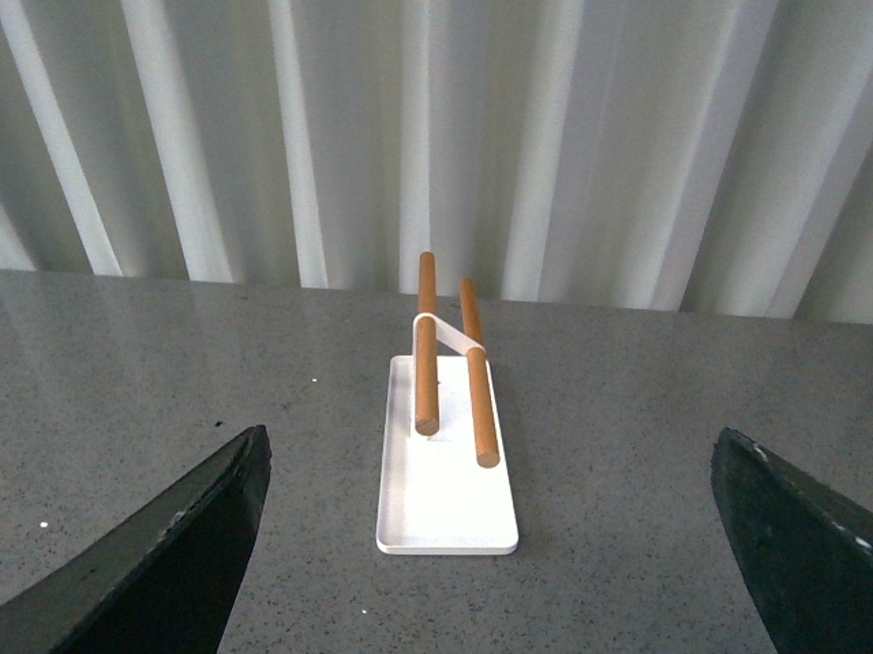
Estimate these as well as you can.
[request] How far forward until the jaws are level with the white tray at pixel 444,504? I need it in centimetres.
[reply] Projected onto the approach axis, the distance from the fingertips to the white tray at pixel 444,504 comes to 23.3 cm.
